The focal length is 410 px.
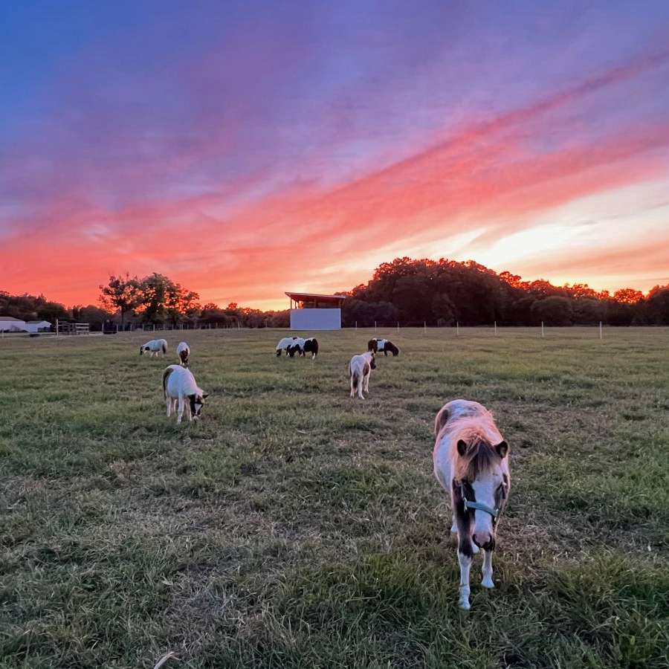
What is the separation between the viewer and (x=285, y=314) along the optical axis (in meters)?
76.2

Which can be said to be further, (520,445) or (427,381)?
(427,381)

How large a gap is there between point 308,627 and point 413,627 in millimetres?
552

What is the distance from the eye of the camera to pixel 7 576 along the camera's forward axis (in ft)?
8.44

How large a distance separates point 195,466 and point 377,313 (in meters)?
61.7

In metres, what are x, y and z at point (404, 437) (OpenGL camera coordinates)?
(0.96, -1.41, -5.54)

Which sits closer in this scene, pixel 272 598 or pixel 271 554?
pixel 272 598

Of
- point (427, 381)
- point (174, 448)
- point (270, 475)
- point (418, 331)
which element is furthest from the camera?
point (418, 331)

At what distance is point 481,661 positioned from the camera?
75.7 inches

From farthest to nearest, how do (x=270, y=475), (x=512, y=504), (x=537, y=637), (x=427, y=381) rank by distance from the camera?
1. (x=427, y=381)
2. (x=270, y=475)
3. (x=512, y=504)
4. (x=537, y=637)

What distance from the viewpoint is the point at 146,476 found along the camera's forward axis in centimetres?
425

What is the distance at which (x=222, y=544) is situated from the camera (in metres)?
2.93

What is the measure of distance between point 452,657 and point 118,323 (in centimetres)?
6315

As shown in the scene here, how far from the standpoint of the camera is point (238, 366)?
42.0 ft

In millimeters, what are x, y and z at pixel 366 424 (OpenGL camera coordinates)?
(468, -1338, -6012)

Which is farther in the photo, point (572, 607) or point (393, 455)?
point (393, 455)

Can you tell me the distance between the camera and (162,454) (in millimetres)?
4906

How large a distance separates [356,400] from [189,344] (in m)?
18.0

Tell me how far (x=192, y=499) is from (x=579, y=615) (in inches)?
120

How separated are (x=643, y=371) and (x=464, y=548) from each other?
36.5 feet

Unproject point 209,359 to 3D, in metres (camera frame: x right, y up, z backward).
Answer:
(-4.57, -0.91, -14.82)

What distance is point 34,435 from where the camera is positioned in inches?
222

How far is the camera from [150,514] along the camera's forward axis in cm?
344
